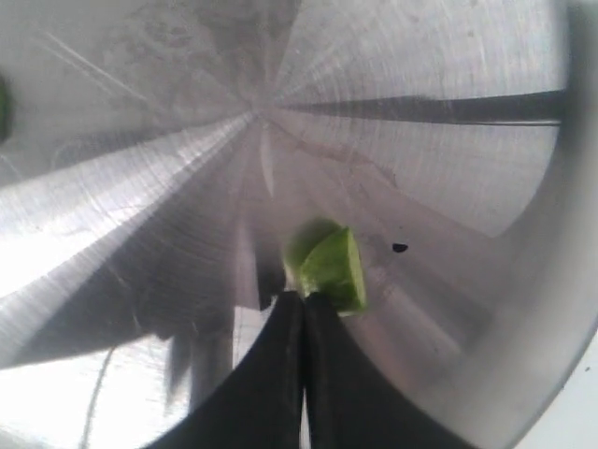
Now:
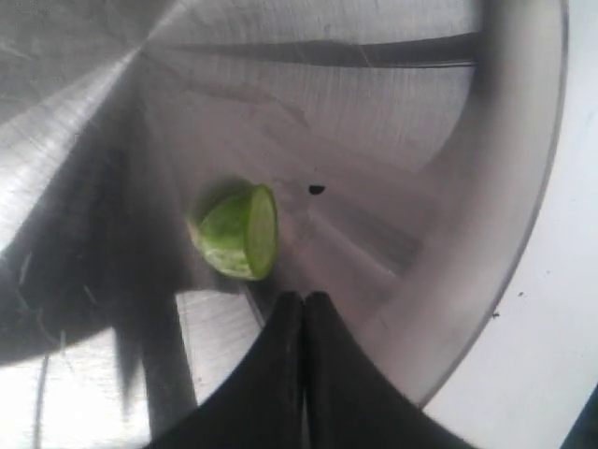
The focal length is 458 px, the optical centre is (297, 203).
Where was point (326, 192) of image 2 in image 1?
[408, 251]
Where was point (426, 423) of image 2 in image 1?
on the gripper
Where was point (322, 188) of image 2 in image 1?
[405, 247]
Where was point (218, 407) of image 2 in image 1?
on the gripper
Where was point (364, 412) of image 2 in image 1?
on the gripper
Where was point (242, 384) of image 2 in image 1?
on the gripper
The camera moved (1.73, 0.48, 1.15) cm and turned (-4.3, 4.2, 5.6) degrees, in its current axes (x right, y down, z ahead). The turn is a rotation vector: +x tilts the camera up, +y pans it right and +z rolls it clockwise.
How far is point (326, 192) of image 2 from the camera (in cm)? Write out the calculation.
In image 1: (408, 251)
Lens distortion: small
Without the rotation = (408, 251) rotated by (4.3, -4.2, -5.6) degrees = (375, 207)
Parallax in x = 375 - 326 = 49 px
Pixels from centre = 375 - 297 = 78 px
Depth = (focal length * move right - pixels from centre * move ahead) / parallax = (458 * 1.73 - 78 * 1.15) / 49 = (792.34 - 89.7) / 49 = 702.64 / 49 = 14.3 cm
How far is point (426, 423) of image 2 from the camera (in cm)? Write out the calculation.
In image 1: it moves with the camera, so can't triangulate
Depth by eye ~ 6.5 cm
